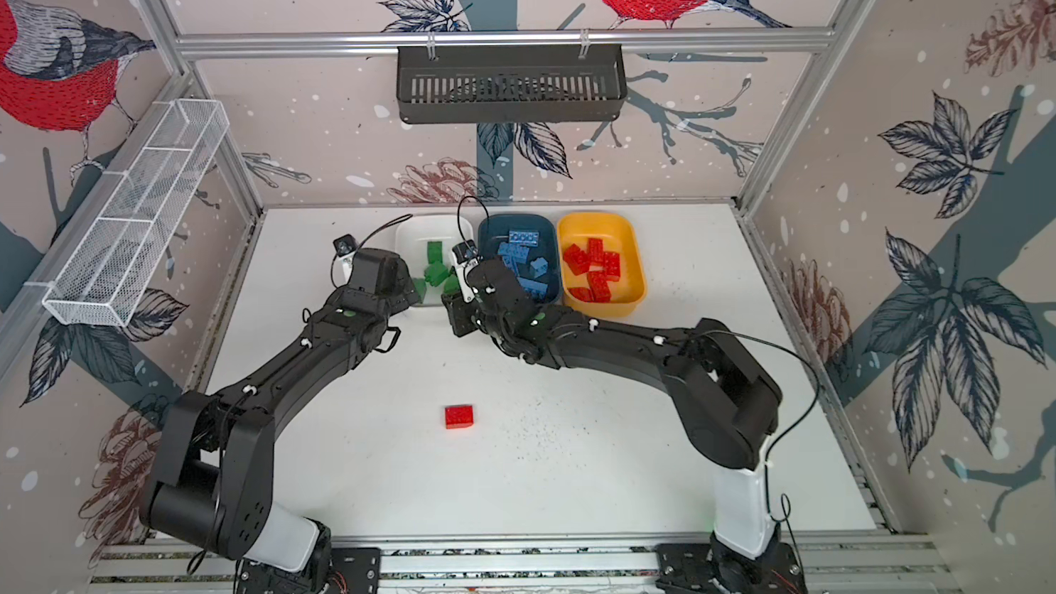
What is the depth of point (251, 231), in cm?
125.1
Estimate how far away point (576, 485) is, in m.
0.839
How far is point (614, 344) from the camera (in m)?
0.593
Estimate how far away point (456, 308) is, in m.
0.819
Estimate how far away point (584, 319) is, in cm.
65.9
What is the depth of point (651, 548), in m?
0.780
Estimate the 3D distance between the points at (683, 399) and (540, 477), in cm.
41.4
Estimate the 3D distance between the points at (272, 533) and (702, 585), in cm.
59.6
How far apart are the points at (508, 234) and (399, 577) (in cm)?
66.6
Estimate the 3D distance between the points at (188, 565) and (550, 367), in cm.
44.3
